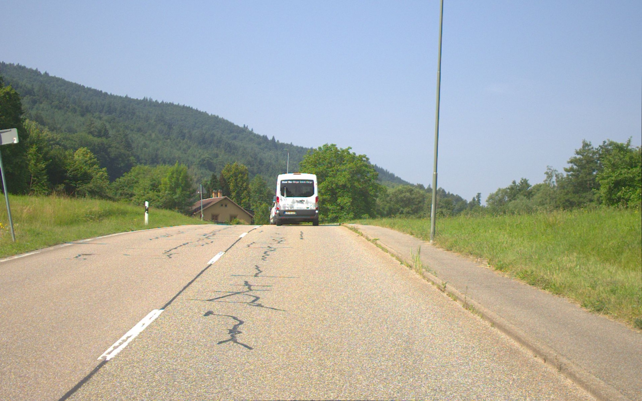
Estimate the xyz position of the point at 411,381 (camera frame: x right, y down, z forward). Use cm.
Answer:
(72, 143, 894)

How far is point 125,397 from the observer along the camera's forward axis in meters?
8.13

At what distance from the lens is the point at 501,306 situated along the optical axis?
45.7ft

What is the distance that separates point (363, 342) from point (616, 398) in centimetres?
365

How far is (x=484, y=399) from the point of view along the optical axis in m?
8.22

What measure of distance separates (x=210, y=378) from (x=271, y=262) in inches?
534

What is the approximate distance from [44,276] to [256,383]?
10022 mm

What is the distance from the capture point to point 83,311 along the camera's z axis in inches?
527

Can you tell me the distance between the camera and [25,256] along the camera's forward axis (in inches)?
886

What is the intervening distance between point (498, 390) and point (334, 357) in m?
2.03

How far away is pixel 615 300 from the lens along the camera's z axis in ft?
44.1

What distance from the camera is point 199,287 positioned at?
54.7ft

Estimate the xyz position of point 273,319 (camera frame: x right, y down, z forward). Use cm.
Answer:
(-52, 138, 1296)

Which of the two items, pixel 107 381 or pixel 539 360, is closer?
pixel 107 381

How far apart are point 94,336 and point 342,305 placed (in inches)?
160

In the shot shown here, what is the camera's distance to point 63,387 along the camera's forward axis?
27.6 ft

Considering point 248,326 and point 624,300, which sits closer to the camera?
point 248,326

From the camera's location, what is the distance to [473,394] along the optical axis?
27.8 ft

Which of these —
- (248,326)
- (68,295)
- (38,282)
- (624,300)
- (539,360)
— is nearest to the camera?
(539,360)

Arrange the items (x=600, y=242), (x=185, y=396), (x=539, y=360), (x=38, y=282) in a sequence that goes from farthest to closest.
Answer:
(x=600, y=242) → (x=38, y=282) → (x=539, y=360) → (x=185, y=396)

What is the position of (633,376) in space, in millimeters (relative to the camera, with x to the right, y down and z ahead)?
(2427, 1380, 8828)

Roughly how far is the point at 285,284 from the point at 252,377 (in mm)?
8479

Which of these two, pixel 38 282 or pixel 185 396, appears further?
pixel 38 282
